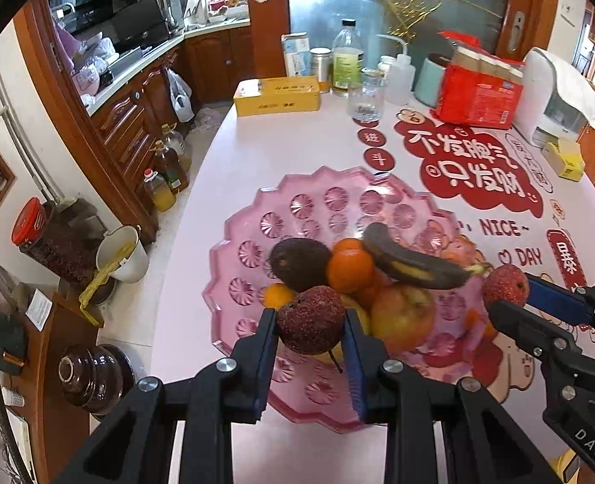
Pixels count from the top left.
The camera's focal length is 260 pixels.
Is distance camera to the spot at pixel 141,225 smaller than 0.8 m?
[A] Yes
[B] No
[B] No
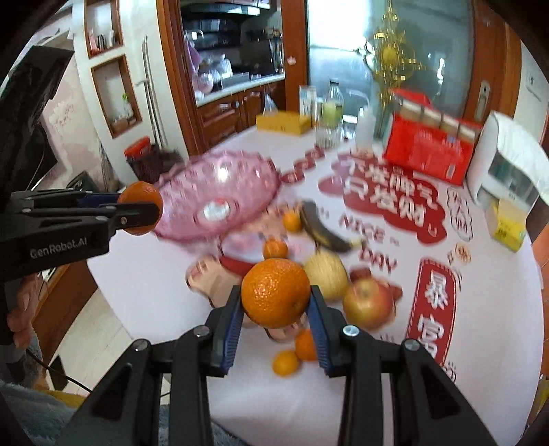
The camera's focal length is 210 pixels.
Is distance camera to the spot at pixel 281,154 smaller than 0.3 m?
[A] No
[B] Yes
[A] No
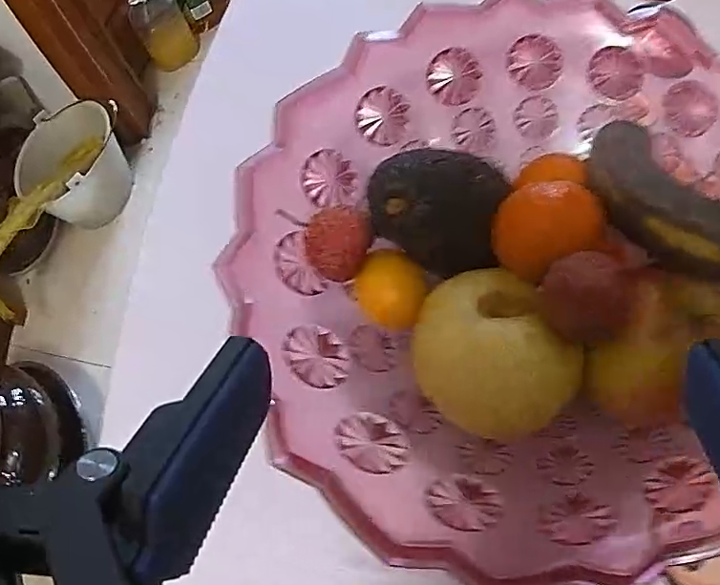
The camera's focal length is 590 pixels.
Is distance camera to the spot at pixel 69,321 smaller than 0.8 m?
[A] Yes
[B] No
[B] No
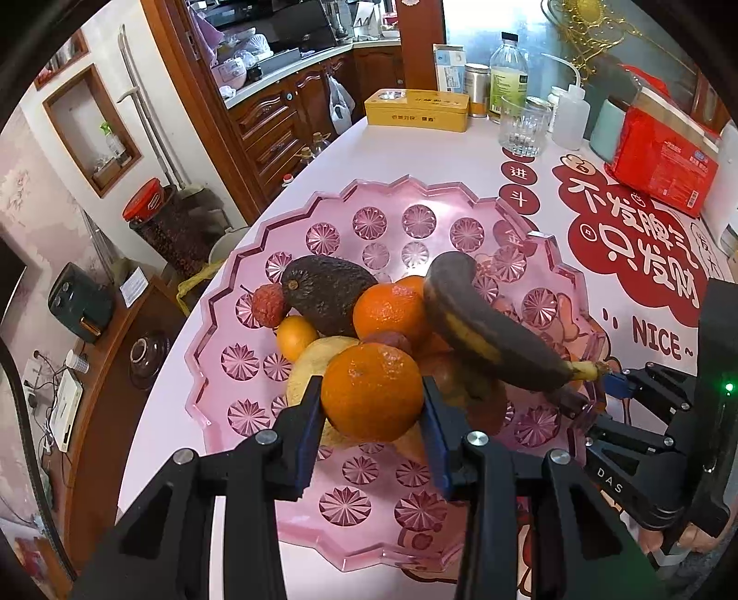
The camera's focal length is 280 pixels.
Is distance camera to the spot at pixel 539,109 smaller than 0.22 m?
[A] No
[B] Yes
[A] No
